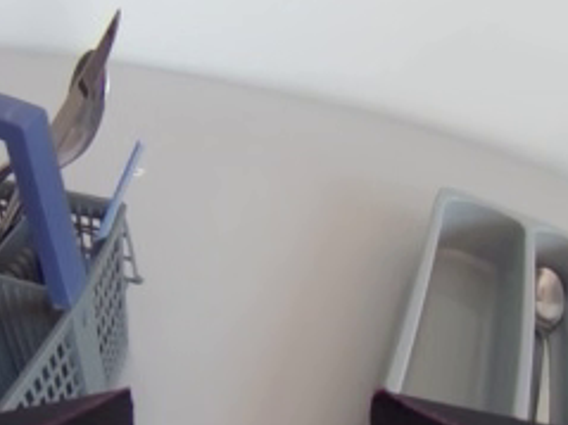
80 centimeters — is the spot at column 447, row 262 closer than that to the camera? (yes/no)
Yes
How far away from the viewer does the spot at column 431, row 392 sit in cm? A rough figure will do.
35 centimeters from the camera.
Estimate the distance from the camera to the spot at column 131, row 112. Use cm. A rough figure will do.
About 64 centimeters.
